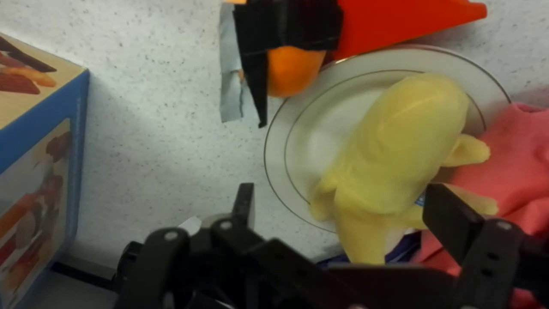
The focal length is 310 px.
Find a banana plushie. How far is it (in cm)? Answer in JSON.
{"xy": [408, 140], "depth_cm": 15.3}
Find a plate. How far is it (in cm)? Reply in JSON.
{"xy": [317, 117], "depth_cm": 20.3}
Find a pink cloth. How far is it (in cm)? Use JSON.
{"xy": [509, 178], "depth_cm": 19.9}
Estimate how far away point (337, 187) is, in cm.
19.8
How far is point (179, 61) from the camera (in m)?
0.196
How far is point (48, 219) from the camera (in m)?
0.229
